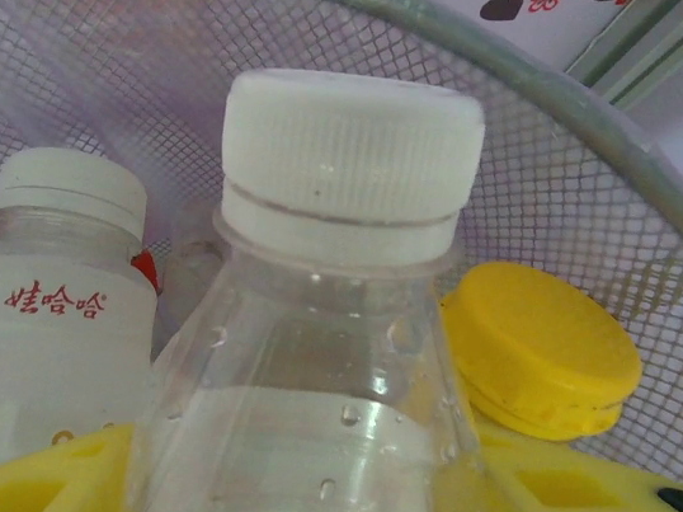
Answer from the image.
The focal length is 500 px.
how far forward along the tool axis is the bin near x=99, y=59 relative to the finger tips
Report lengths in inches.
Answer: 2.8 in
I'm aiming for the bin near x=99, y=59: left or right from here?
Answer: Left
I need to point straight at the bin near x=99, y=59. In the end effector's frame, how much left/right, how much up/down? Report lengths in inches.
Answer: Left: 2.0 in and up: 2.5 in
